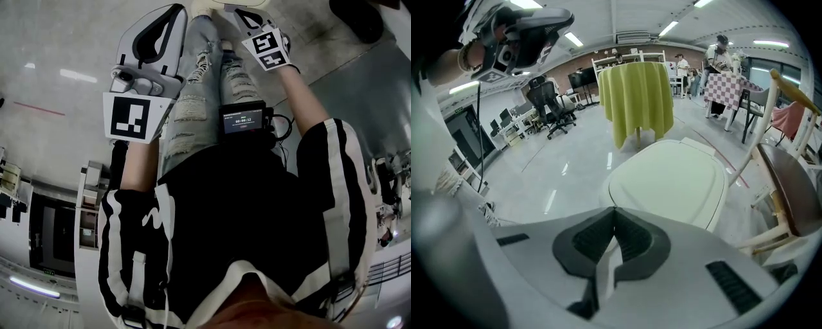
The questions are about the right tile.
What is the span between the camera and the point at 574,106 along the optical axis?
2219 mm

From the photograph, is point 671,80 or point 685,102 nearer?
point 685,102

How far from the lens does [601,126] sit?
5.358ft

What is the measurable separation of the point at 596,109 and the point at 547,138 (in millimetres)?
1908

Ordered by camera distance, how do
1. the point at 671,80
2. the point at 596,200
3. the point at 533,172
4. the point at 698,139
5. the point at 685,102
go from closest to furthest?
1. the point at 596,200
2. the point at 698,139
3. the point at 533,172
4. the point at 685,102
5. the point at 671,80

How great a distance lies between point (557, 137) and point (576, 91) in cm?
370.3

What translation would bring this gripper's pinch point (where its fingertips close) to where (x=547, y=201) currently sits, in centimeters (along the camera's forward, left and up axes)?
(56.6, 56.4, -28.6)

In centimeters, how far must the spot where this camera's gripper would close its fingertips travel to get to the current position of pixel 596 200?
57.7

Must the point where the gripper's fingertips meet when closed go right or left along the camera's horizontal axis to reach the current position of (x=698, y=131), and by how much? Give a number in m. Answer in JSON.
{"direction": "right", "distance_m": 1.040}

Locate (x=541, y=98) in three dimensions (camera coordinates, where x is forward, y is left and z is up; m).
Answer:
(1.252, 1.288, 1.089)

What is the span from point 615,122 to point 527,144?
2710 millimetres

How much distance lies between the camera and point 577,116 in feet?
9.315

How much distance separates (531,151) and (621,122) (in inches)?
76.06

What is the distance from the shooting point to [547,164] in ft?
3.556

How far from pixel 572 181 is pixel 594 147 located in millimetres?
517

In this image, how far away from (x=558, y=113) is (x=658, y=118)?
171.7 centimetres

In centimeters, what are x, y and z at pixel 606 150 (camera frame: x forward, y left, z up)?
(103.6, 11.0, 11.7)

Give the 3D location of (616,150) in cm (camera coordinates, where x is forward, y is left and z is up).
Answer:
(100.2, 0.6, 11.3)

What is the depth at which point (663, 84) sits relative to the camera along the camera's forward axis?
0.590 metres

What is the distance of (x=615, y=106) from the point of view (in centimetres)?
72.2

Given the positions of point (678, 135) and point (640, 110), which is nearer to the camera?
point (640, 110)

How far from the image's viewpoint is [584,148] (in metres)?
1.164

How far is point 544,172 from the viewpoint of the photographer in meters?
0.975

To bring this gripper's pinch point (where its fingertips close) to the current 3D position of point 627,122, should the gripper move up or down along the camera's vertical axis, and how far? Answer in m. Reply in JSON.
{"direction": "up", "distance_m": 0.364}

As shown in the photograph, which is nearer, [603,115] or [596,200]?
[596,200]

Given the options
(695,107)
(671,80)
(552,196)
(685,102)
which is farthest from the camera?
(671,80)

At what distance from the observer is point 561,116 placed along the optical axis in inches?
64.66
